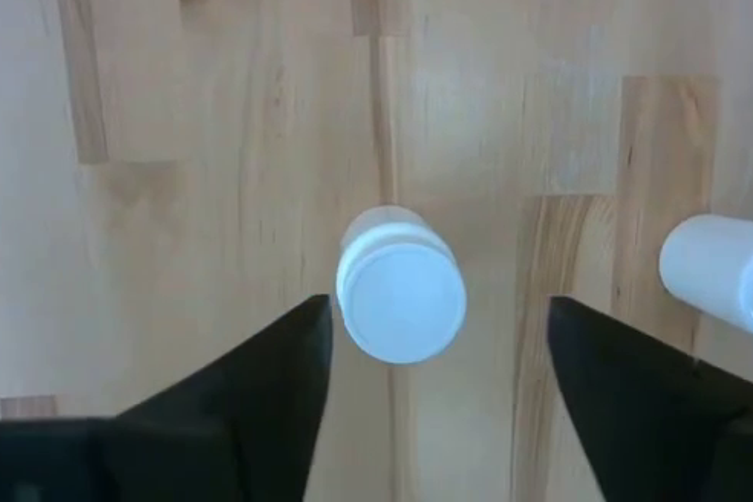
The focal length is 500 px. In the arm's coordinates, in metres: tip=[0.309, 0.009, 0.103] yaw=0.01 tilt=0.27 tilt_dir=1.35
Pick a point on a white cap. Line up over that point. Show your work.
White cap: pixel (401, 302)
Where the gripper would land: (426, 289)
Error right in the image ≈ -0.008 m
Error up in the image ≈ -0.004 m
Image right, in the arm's axes = (cos(yaw), sin(yaw)) = (cos(0.01), sin(0.01)) = (1.000, 0.010)
Image up, in the arm's axes = (-sin(yaw), cos(yaw)) = (-0.010, 1.000)
Move = error right × image right + error up × image up = -0.008 × (1.000, 0.010) + (-0.004) × (-0.010, 1.000) = (-0.008, -0.004) m
Goal = tip + move = (0.309, 0.009) + (-0.008, -0.004) = (0.301, 0.005) m
Length of the move = √((-0.008)² + (-0.004)²) = 0.009 m
Lined up before the move (within 0.02 m)? 0.009 < 0.02, so yes
